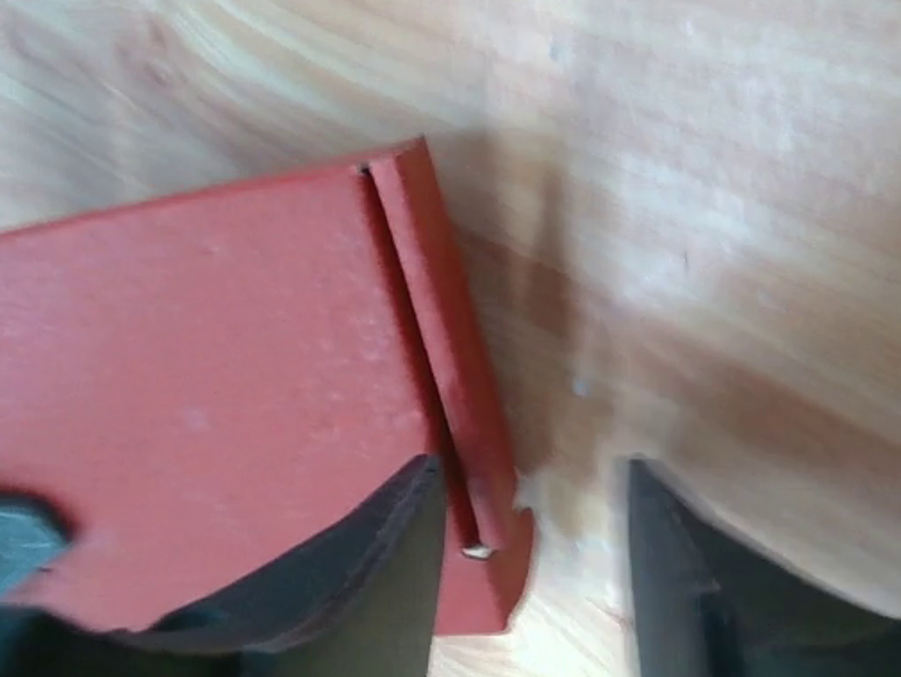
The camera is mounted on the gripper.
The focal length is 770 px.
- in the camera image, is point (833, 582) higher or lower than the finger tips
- lower
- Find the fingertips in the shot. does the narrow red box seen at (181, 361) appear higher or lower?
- higher
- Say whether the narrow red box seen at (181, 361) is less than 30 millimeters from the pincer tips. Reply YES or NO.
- NO
